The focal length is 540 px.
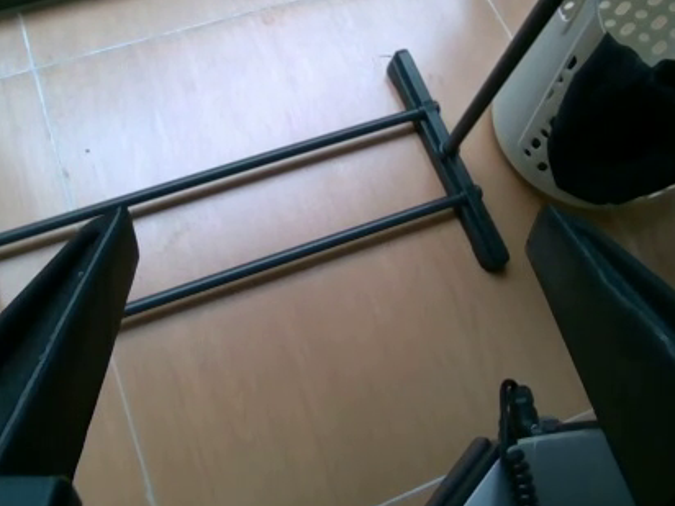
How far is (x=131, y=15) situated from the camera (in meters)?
0.992

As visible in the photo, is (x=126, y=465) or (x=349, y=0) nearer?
(x=126, y=465)

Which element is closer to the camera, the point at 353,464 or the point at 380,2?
the point at 353,464

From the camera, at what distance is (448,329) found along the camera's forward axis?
85.5 centimetres

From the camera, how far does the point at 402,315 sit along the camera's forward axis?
0.854 meters

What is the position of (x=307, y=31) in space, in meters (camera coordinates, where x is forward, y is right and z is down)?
(1.029, -0.061, -0.431)

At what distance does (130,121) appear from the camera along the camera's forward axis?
91.9cm

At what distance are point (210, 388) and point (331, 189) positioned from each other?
0.381m

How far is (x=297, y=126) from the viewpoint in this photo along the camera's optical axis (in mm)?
953

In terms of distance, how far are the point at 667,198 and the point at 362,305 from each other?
593mm

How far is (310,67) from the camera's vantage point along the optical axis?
3.289 ft

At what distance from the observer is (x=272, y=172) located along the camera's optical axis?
35.82 inches

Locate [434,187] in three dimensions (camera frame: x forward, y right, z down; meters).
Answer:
(0.931, 0.165, -0.113)

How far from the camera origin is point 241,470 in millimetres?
740

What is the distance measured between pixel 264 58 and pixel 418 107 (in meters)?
0.308

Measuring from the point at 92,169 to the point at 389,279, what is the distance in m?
0.532

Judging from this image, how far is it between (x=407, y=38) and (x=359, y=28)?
0.312 ft

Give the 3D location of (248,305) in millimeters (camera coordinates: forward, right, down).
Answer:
(828, -141, 82)

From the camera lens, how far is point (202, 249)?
2.779ft

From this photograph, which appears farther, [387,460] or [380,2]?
[380,2]

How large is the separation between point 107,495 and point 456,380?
0.526 metres
